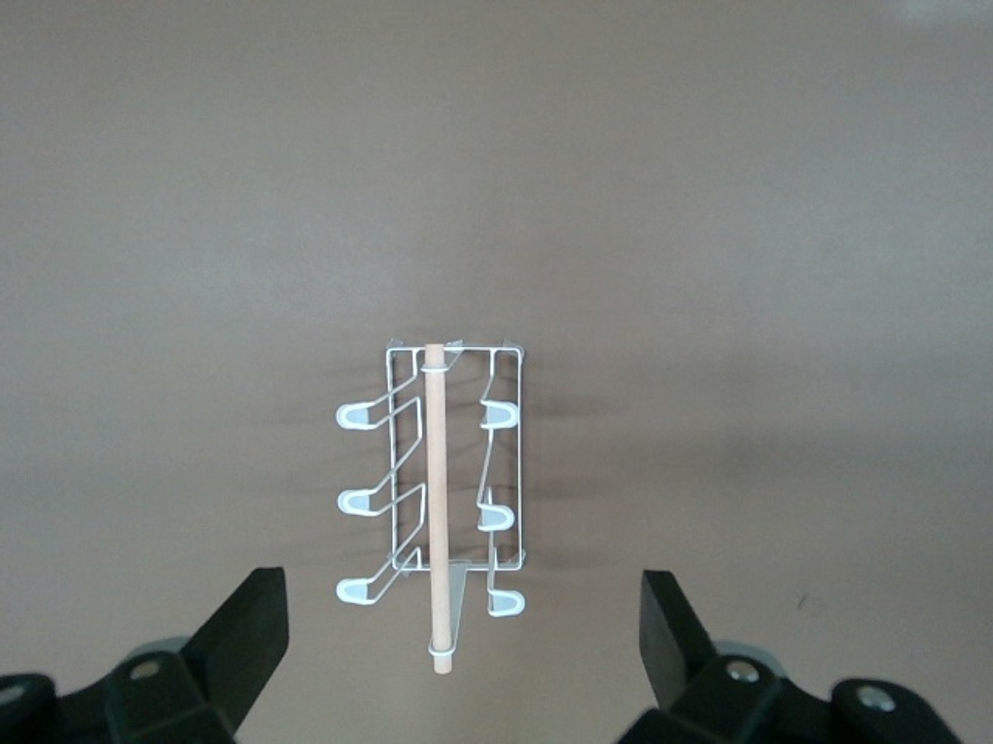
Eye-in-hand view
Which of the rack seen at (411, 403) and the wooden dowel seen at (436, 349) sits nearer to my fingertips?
The wooden dowel

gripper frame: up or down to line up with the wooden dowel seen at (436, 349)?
Up

